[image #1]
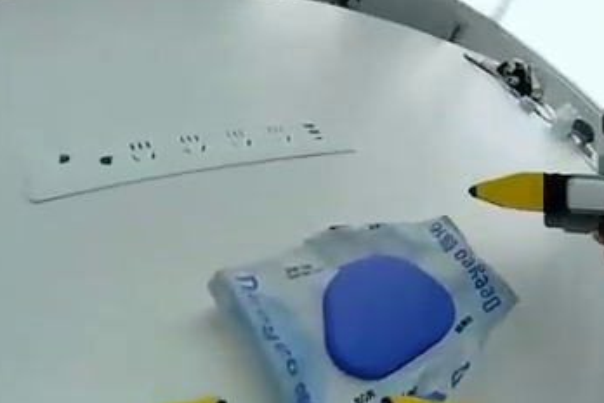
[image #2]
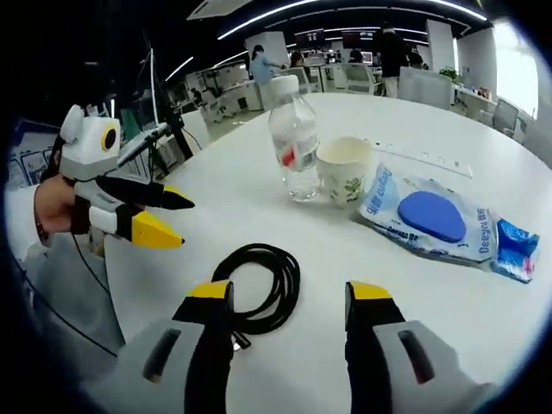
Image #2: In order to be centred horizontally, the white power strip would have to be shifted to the left.
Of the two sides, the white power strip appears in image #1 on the left.
